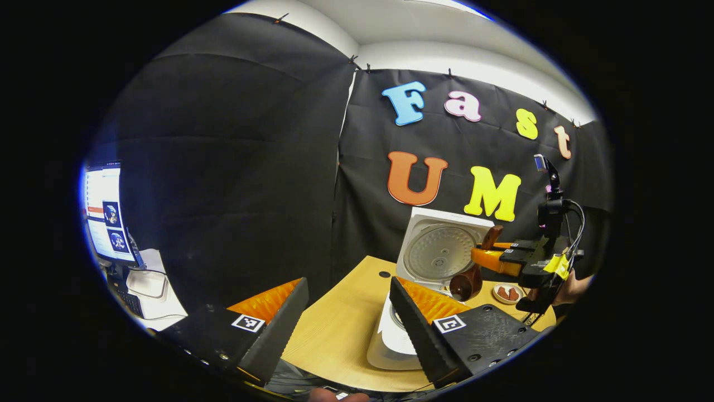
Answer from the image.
How long would a straight line from the point at x=367, y=336 to the wooden table at x=340, y=329 be?
7.6 centimetres

How long would a straight line from the point at x=361, y=163 to the rice cooker at x=440, y=251 be?
71.5 centimetres

How long would a straight line from the point at x=437, y=158 to the point at x=415, y=292 be?
89.6 centimetres

How long would a straight line from the point at x=234, y=259 to the point at x=255, y=178 be?
38.9 centimetres

Could you check which is nearer to the camera, the point at x=361, y=163 or the rice cooker at x=440, y=251?
The rice cooker at x=440, y=251

From the viewpoint of this shot, is the wooden table at x=340, y=329 under 20 centimetres away? Reply YES or NO.
NO

From the camera, how far is the point at x=255, y=178?
61.4 centimetres

From the camera, how far is the point at x=415, y=292?
11.3 centimetres

